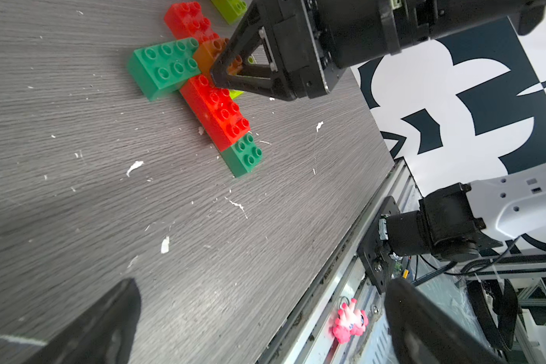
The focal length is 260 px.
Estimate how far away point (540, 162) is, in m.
0.55
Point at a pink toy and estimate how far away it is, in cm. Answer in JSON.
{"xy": [352, 321], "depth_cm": 29.6}
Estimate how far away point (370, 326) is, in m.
0.33
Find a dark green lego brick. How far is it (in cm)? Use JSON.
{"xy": [162, 65], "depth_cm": 21.3}
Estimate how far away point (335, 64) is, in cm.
17.6
